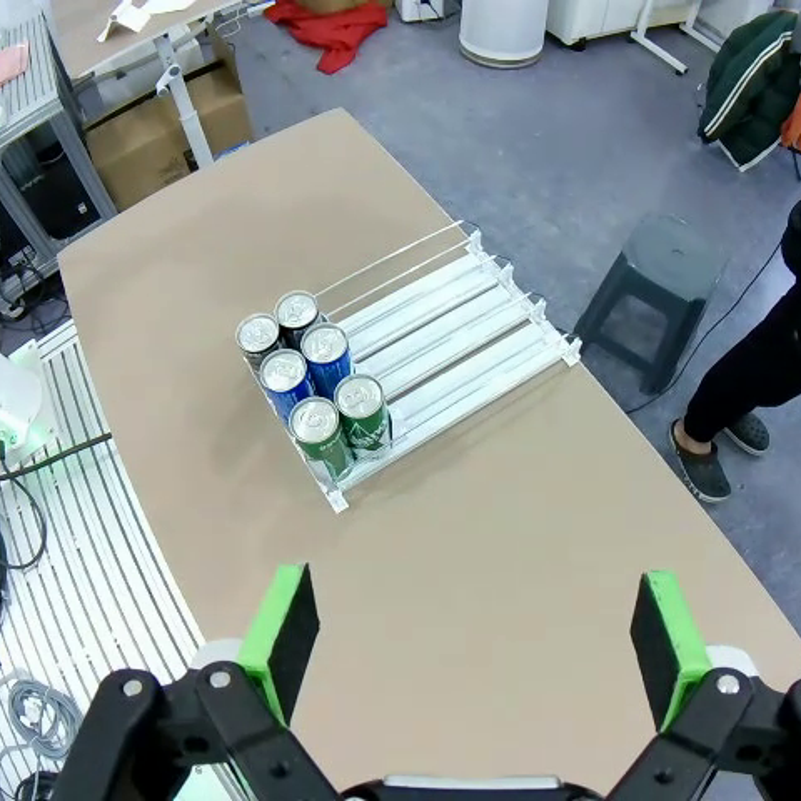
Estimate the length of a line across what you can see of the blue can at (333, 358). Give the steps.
Physical span: about 4.7 cm
Edges: (309, 367), (350, 353)
Span in the image = sqrt((350 - 309)^2 + (367 - 353)^2) = 43 px
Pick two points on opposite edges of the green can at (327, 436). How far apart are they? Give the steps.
Physical span: about 4.6 cm
Edges: (301, 446), (343, 431)
Span in the image = sqrt((343 - 301)^2 + (446 - 431)^2) = 45 px
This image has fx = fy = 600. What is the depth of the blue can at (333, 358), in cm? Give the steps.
Distance from the camera = focal length * physical span / span in the image = 600 * 4.7 / 43 = 65.6 cm
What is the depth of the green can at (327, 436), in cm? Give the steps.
Distance from the camera = focal length * physical span / span in the image = 600 * 4.6 / 45 = 61.3 cm
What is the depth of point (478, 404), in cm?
76.4
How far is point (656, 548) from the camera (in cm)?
69.6
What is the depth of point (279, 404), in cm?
64.5
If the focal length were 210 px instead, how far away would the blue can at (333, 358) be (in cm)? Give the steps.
Distance from the camera = focal length * physical span / span in the image = 210 * 4.7 / 43 = 23.0 cm
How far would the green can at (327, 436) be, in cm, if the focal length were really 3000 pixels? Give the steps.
Distance from the camera = focal length * physical span / span in the image = 3000 * 4.6 / 45 = 306.7 cm
